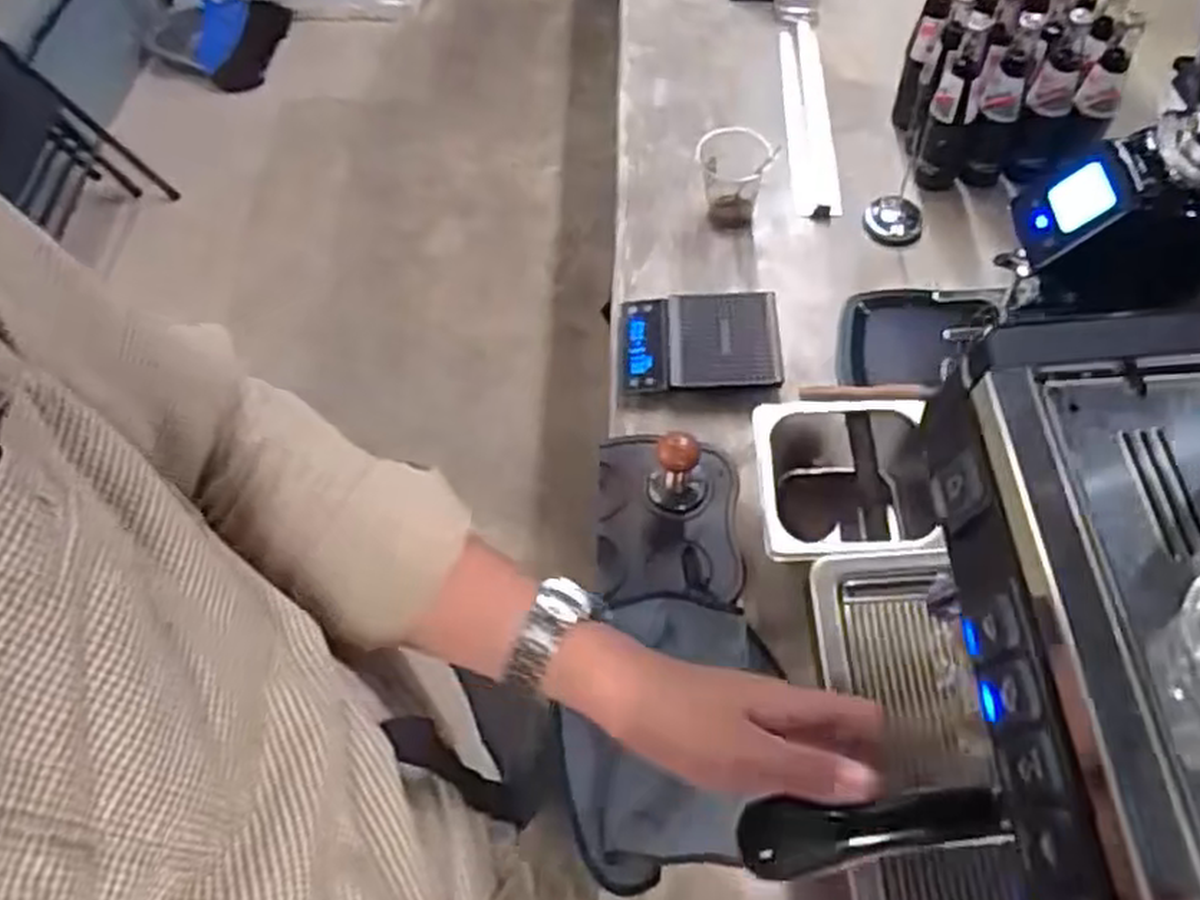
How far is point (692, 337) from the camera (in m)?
0.99
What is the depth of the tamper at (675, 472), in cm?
87.7
